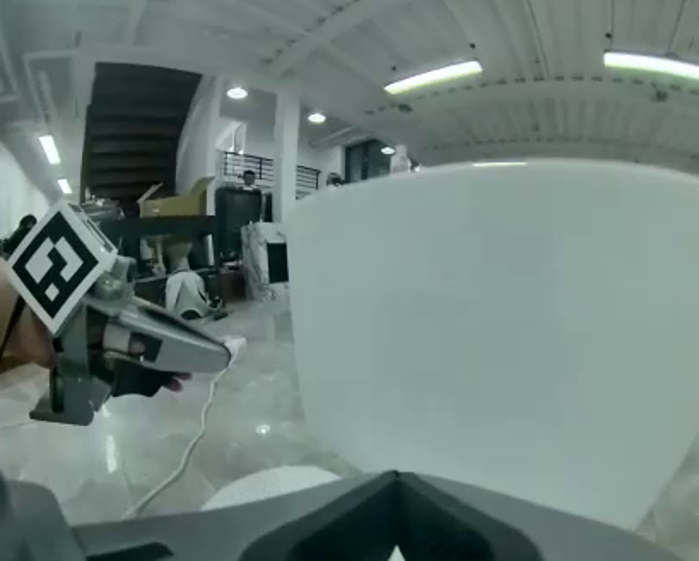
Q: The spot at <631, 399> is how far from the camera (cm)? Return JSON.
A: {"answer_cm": 14.4}
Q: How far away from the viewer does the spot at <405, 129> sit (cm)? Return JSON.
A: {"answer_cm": 475.7}
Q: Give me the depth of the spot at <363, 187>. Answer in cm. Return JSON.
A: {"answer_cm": 40.7}
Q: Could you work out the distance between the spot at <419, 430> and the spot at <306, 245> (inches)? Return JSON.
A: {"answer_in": 15.8}
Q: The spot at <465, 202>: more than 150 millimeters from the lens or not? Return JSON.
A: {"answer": true}
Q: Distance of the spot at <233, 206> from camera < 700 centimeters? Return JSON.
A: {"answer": true}
